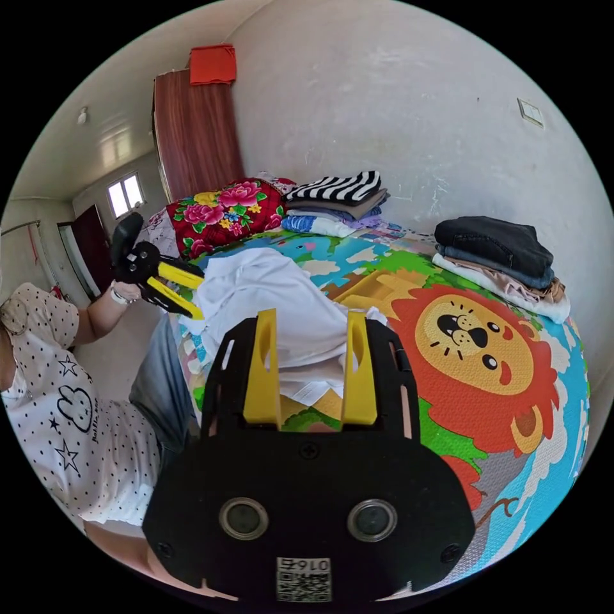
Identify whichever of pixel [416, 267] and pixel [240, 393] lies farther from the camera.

Pixel [416, 267].

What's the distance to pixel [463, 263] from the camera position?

471mm.

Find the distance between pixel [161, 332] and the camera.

627mm.

